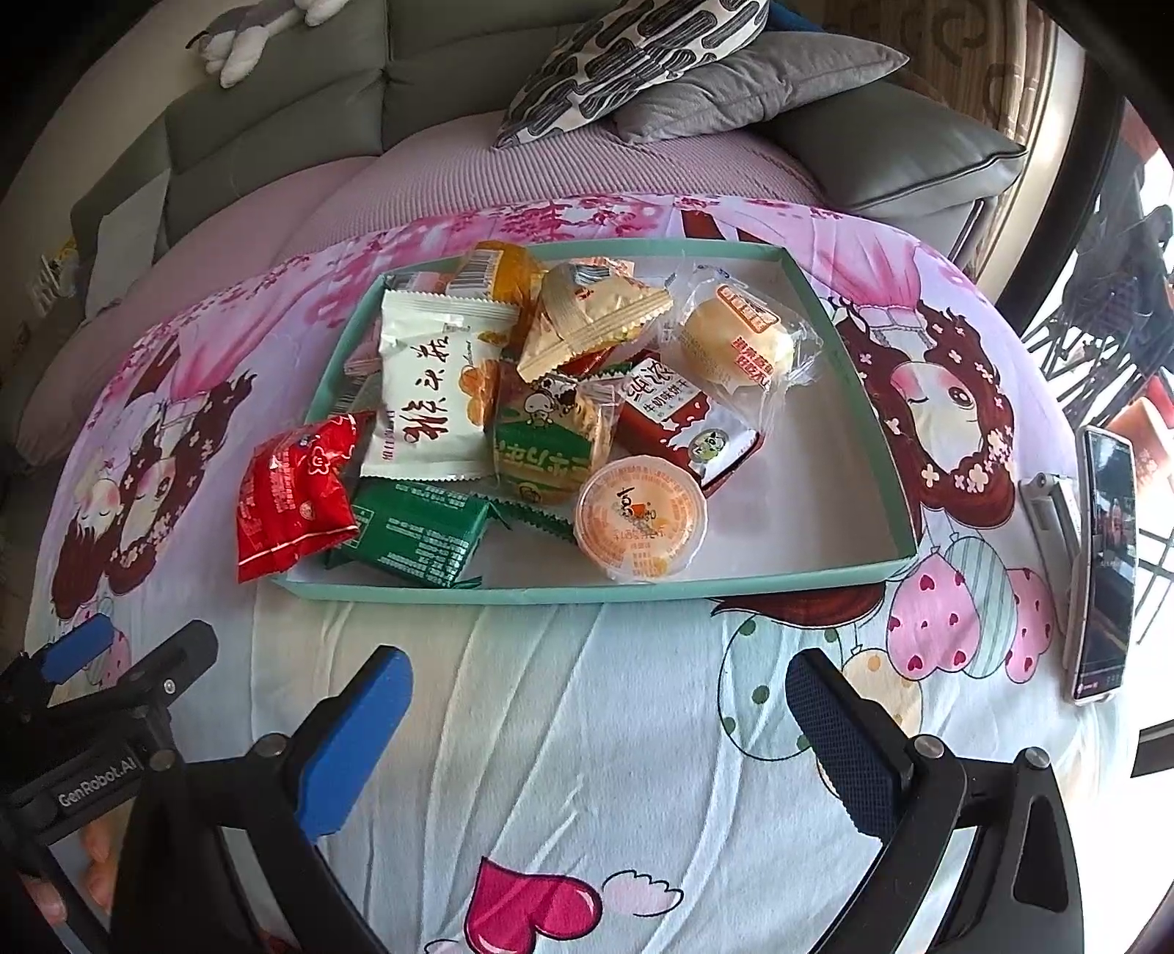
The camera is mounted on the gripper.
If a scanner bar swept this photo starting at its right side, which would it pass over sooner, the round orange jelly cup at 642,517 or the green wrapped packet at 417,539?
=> The round orange jelly cup.
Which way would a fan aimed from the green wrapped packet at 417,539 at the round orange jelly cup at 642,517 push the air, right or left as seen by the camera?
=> Right.
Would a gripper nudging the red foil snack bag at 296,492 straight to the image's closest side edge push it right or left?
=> Left.
